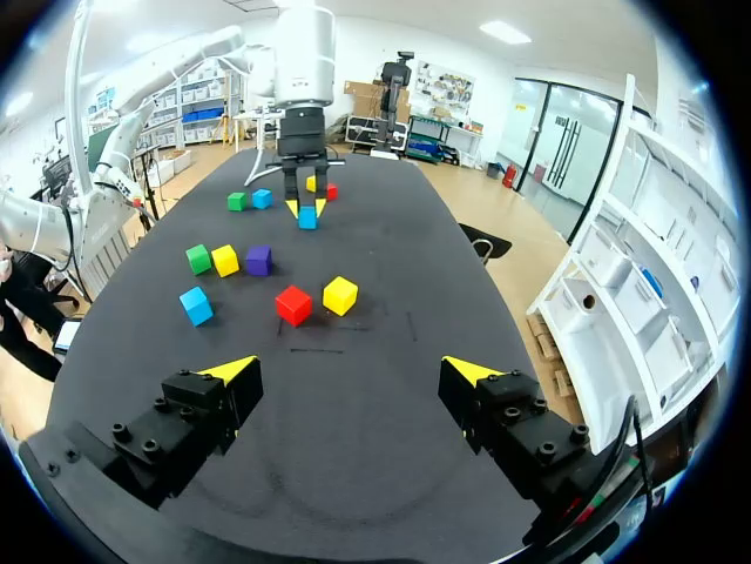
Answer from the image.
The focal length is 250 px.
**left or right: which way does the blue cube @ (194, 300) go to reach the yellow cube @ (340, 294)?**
Right.

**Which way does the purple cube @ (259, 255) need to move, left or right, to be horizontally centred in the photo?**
Right.

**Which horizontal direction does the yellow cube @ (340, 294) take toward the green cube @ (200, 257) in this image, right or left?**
Left.

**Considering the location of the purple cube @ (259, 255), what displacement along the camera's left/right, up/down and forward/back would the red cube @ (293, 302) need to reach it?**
Left by 6.3 centimetres, up by 5.7 centimetres, forward by 5.0 centimetres.

